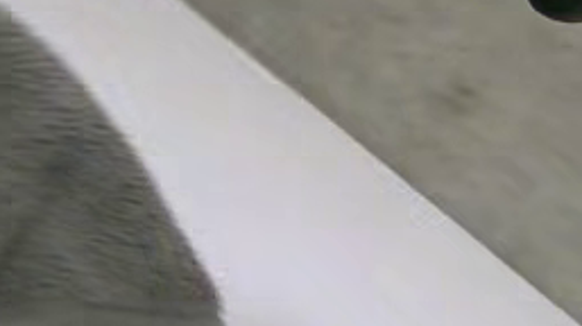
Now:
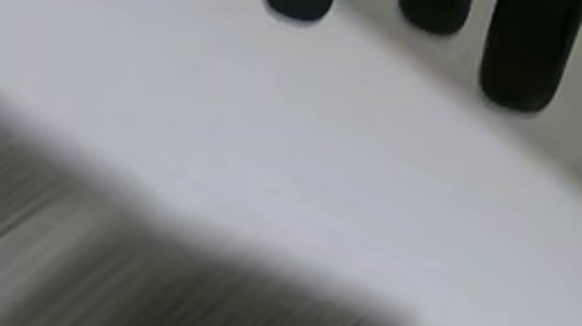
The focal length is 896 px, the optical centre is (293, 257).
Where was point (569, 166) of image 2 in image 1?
[499, 241]
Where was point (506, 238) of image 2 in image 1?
[431, 317]
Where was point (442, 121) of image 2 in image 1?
[375, 193]
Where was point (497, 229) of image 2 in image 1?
[423, 308]
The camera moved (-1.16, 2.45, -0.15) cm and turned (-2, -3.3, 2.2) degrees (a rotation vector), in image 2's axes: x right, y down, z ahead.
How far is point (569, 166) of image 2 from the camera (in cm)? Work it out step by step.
In image 1: (499, 241)
Lens distortion: small
Corrected for the turn = (499, 241) rotated by (2, 3.3, -2.2) degrees = (553, 200)
Shift in y = 200 - 166 = 34 px
Pixels from centre = 200 - 257 = -57 px
Depth = (focal length * move down - pixels from centre * move ahead) / shift = (896 * 2.45 - (-57) * (-0.15)) / 34 = (2195.2 - 8.55) / 34 = 2186.65 / 34 = 64.3 cm
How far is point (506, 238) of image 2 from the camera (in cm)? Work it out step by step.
In image 1: (431, 317)
Lens distortion: small
Corrected for the turn = (431, 317) rotated by (2, 3.3, -2.2) degrees = (486, 280)
Shift in y = 280 - 238 = 42 px
Pixels from centre = 280 - 257 = 23 px
Depth = (focal length * move down - pixels from centre * move ahead) / shift = (896 * 2.45 - 23 * (-0.15)) / 42 = (2195.2 - (-3.45)) / 42 = 2198.65 / 42 = 52.3 cm
